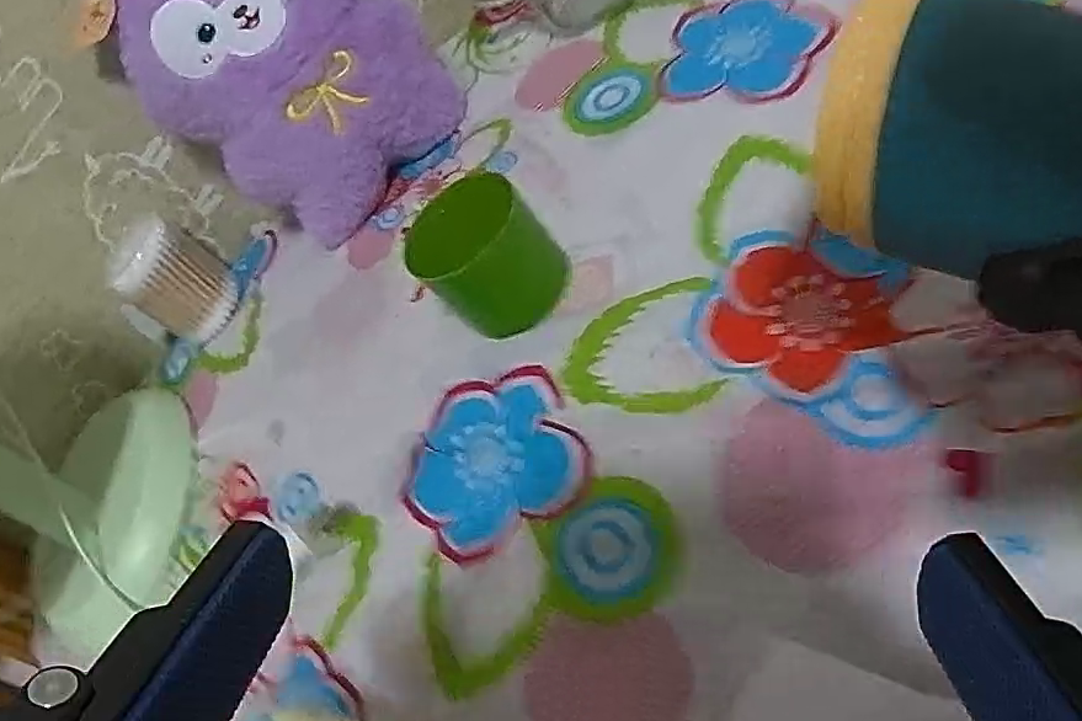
- To widen the gap between the green cup and the purple plush toy by nudging only the purple plush toy, which side of the purple plush toy do you touch, right or left, in the camera's view?
= right
- Treating the picture as a map oriented with south at the top, which is further south: the purple plush toy or the green cup?
= the purple plush toy
- Along a one-metre shelf, which could you line up fewer of, end to end: the green cup or the purple plush toy?
= the purple plush toy
- Pulling a string tight with the green cup as the anchor and the purple plush toy as the far end, which way does it stretch in the image, left or right?
= left
- Suppose a drawer is sized exactly for the purple plush toy. Could the green cup go in it?
= yes
